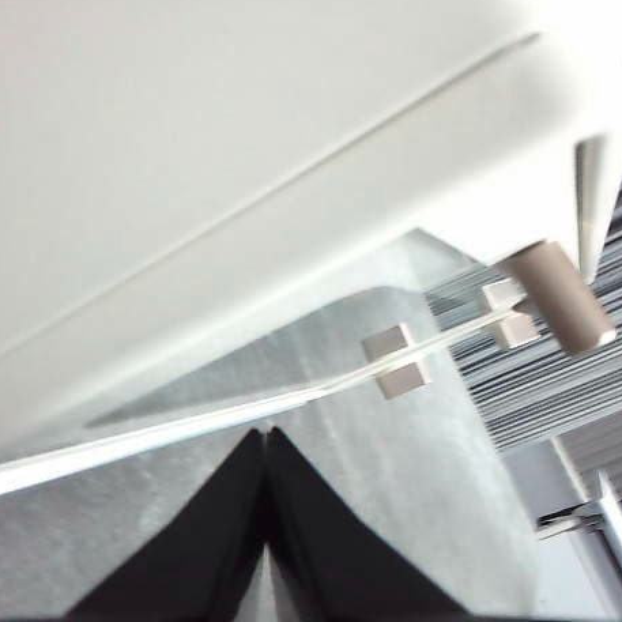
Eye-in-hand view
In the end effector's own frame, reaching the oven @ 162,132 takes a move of two centimetres to the left, six centimetres up and one centimetre back.
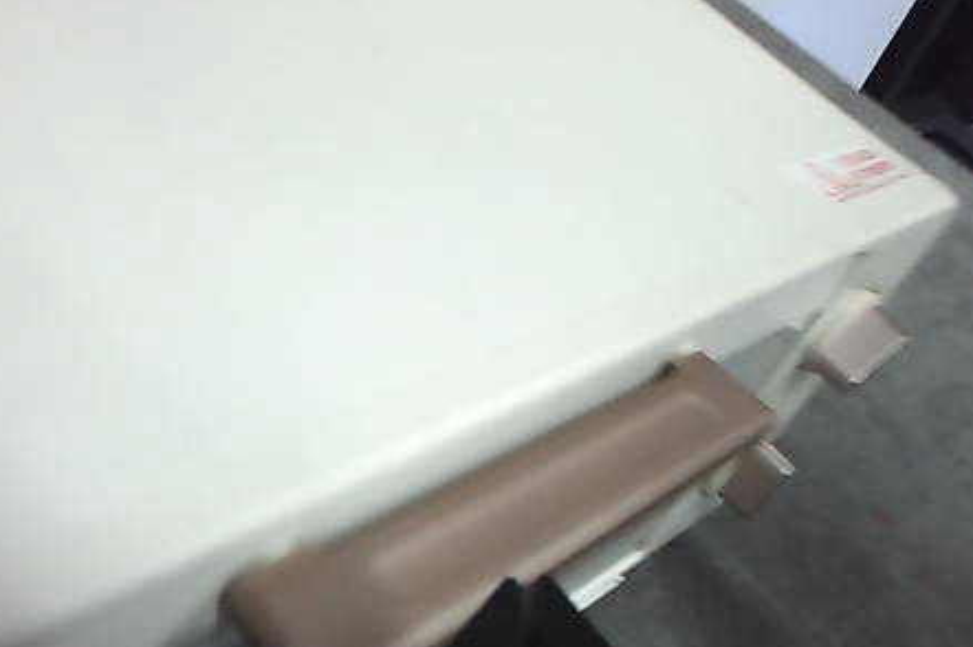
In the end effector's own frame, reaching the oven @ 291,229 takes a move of five centimetres to the left, two centimetres up and ten centimetres forward.
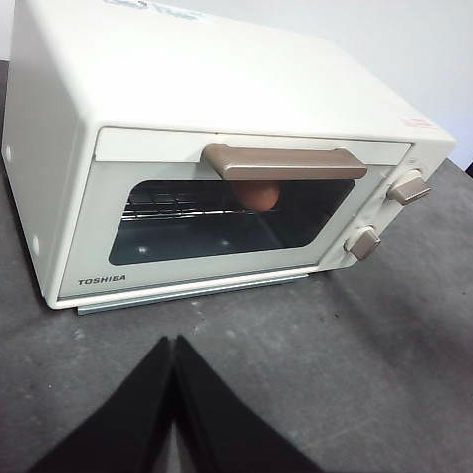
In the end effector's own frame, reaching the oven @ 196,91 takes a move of one centimetre to the right, six centimetres up and twenty-three centimetres forward.
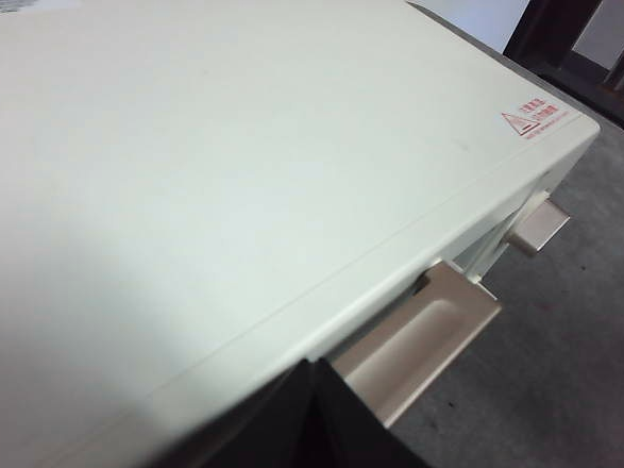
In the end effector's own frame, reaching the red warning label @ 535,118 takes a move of eleven centimetres to the right, five centimetres up and fourteen centimetres forward.
